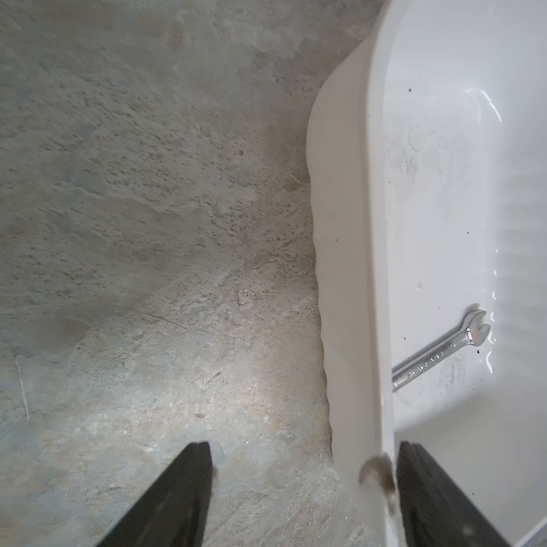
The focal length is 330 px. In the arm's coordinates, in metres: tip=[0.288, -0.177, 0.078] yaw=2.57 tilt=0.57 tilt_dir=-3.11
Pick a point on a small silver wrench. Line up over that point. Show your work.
Small silver wrench: at (473, 331)
Going straight down, the gripper lands at: (244, 355)
Gap right in the image ~ 0.148 m
Gap up in the image ~ -0.010 m, ignoring height (the point only appears above the landing spot because of the viewpoint)
Image right, in the arm's axes = (cos(yaw), sin(yaw)) = (cos(2.57), sin(2.57)) = (-0.841, 0.541)
Image up, in the arm's axes = (-sin(yaw), cos(yaw)) = (-0.541, -0.841)
Move = gap right * image right + gap up * image up = 0.148 * (-0.841, 0.541) + (-0.010) * (-0.541, -0.841) = (-0.119, 0.088) m
New position = tip + move = (0.288, -0.177) + (-0.119, 0.088) = (0.169, -0.089) m
Distance to move = sqrt((-0.119)**2 + 0.088**2) = 0.148 m
Lined up to begin with (within 0.02 m)? 0.148 >= 0.02, so no
